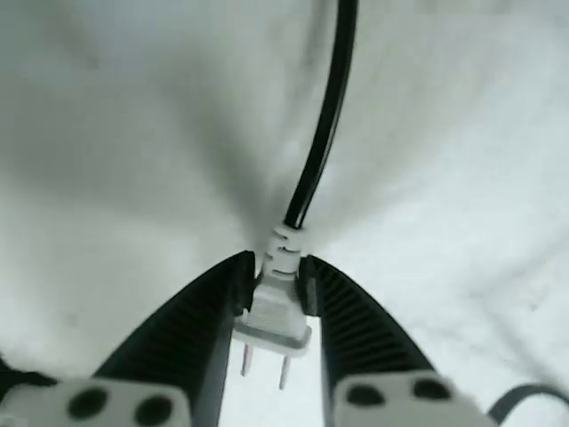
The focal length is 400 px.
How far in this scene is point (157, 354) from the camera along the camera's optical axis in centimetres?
8.6

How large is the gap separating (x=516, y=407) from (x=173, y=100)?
17.9cm

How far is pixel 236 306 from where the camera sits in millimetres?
113

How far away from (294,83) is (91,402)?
8.2 centimetres

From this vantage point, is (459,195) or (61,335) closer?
(459,195)

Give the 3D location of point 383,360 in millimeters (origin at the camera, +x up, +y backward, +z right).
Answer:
(-33, -87, 22)

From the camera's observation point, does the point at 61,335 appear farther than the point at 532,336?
Yes

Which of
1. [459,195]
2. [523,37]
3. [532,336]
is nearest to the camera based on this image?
[523,37]

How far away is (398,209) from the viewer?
0.394 feet

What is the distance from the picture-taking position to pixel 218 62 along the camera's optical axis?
101 mm

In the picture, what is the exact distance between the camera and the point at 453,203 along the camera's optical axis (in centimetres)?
11.7

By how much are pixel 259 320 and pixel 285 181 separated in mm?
45

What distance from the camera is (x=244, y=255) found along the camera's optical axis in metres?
0.126

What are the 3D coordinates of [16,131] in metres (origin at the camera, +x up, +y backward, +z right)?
(0.022, -0.117, -0.076)

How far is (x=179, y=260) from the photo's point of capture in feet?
0.459

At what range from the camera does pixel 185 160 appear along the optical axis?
4.64 inches

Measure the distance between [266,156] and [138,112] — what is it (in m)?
0.037
